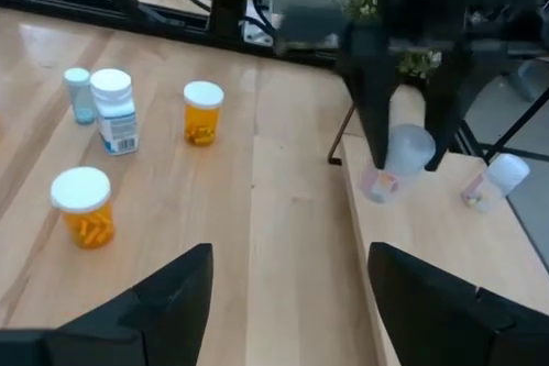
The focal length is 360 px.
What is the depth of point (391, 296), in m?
0.091
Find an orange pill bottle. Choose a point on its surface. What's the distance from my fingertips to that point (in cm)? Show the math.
Where the fingertips would meet: at (290, 255), depth ≈ 10.9 cm
Orange pill bottle: at (81, 184), depth ≈ 29.1 cm
Ahead = object depth - fingertip depth = 29.1 - 10.9 = 18.2 cm
Right of the fingertips ≈ -15.4 cm
Down from the fingertips ≈ -2.7 cm
Total distance = √(ahead² + right² + down²) = √(18.2² + (-15.4)² + (-2.7)²) = 24.0 cm
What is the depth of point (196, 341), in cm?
8.7
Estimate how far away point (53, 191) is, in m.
0.280
